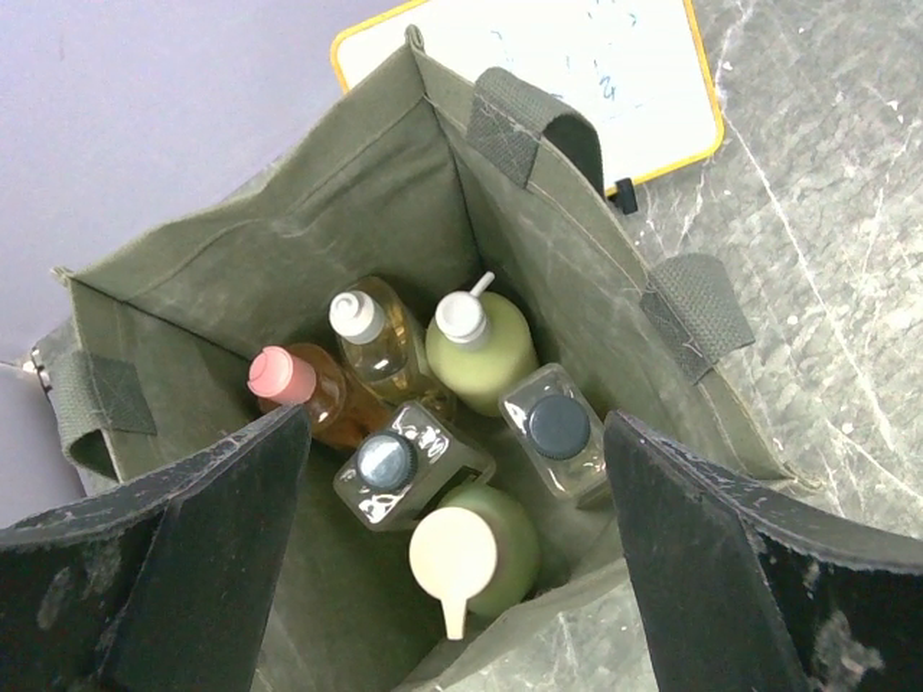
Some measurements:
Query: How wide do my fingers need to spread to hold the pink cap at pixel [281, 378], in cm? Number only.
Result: 4.1
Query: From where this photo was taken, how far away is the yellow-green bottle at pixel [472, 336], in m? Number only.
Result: 0.361
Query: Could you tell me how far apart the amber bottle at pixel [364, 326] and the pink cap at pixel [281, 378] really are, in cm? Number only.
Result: 5.9
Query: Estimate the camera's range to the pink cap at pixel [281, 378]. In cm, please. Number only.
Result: 33.3
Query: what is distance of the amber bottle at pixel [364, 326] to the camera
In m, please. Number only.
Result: 0.355
